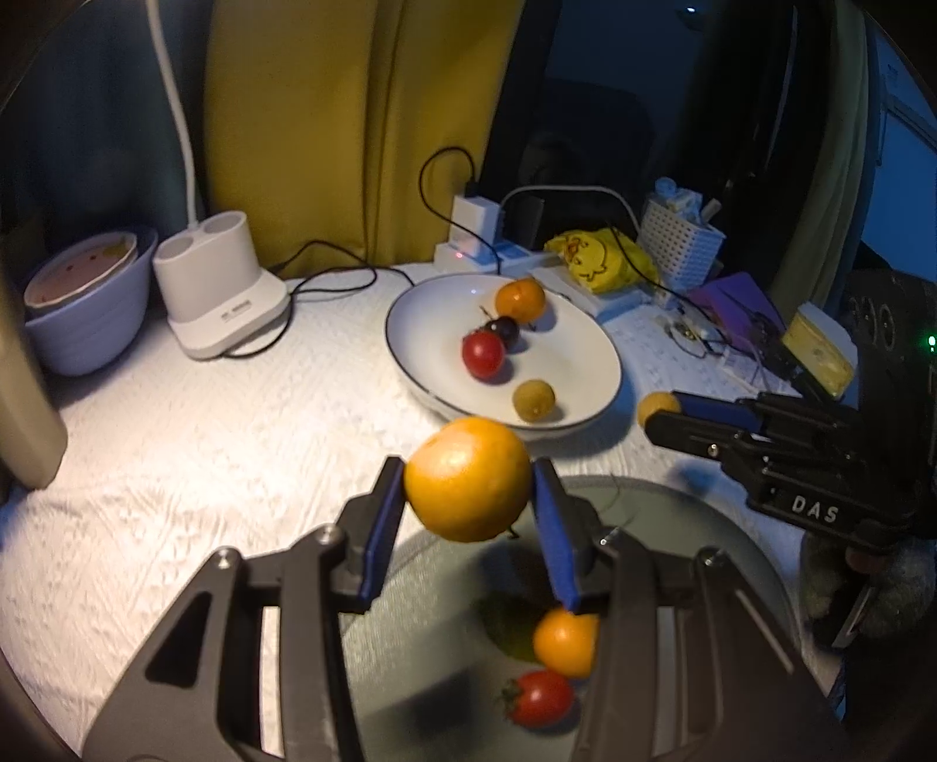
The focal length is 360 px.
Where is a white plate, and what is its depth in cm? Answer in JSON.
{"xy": [571, 353], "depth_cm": 29.2}
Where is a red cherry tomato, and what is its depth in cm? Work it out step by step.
Position in the image: (483, 350)
Edge pixels: (473, 332), (494, 375)
Span in pixels = sqrt((494 - 473)**2 + (375 - 332)**2) = 48 px
Actual span ~ 3.2 cm
Distance = focal length * actual span / span in pixels = 360 * 3.2 / 48 = 24.0 cm
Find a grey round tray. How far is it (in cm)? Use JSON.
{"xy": [427, 676], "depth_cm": 11.3}
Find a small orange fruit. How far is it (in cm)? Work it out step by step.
Position in the image: (522, 300)
Edge pixels: (496, 310), (544, 294)
Span in pixels = sqrt((544 - 496)**2 + (310 - 294)**2) = 51 px
Actual span ~ 4.3 cm
Distance = focal length * actual span / span in pixels = 360 * 4.3 / 51 = 30.4 cm
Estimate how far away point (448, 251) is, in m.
0.36
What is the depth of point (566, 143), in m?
0.45
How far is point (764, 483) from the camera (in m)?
0.09
